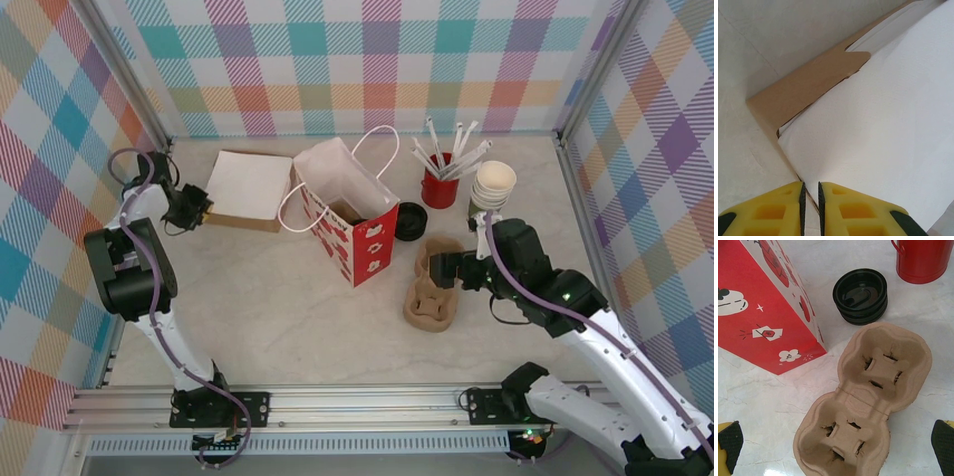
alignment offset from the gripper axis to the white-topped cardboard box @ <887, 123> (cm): 4 to the right; 2 up
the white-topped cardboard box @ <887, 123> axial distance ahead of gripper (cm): 3
